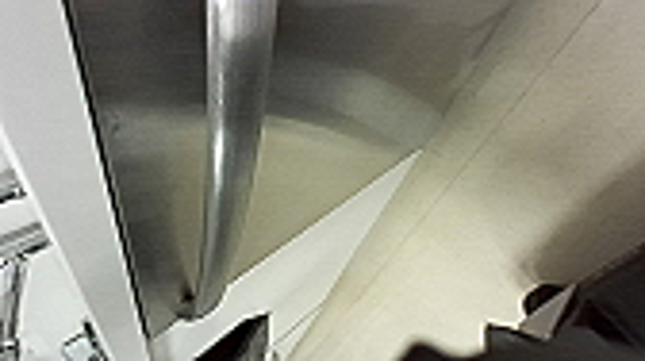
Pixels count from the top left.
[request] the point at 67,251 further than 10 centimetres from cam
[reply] yes
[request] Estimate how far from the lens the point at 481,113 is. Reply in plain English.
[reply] The camera sees the point at 481,113 at a depth of 84.5 centimetres.
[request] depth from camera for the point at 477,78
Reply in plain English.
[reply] Along the camera's viewing axis, the point at 477,78 is 82.3 centimetres out.
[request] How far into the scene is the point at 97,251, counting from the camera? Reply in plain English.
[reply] The camera is separated from the point at 97,251 by 25.2 centimetres.
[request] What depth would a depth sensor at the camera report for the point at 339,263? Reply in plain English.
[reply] The range from the camera to the point at 339,263 is 119.2 centimetres.
